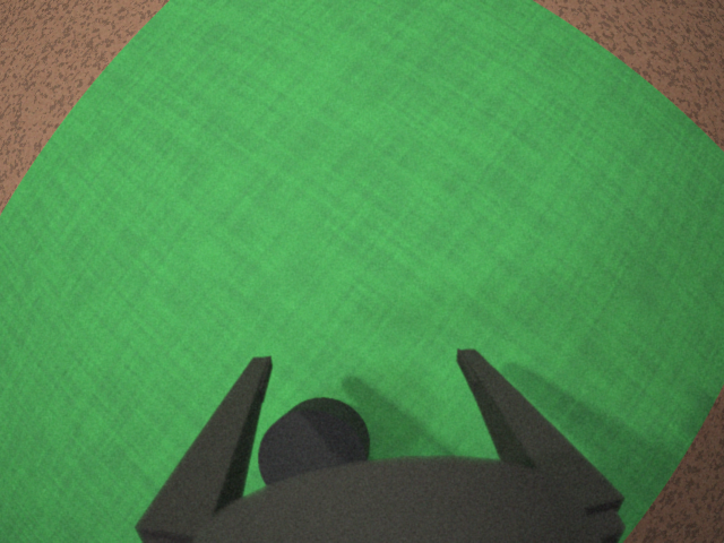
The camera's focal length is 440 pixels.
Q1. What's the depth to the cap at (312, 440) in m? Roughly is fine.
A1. 0.14 m

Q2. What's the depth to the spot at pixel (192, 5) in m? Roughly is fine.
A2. 0.20 m

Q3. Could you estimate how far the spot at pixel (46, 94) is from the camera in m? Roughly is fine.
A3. 0.20 m

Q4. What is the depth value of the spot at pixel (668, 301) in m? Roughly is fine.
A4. 0.17 m

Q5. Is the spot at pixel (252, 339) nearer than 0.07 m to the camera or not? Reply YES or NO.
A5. NO

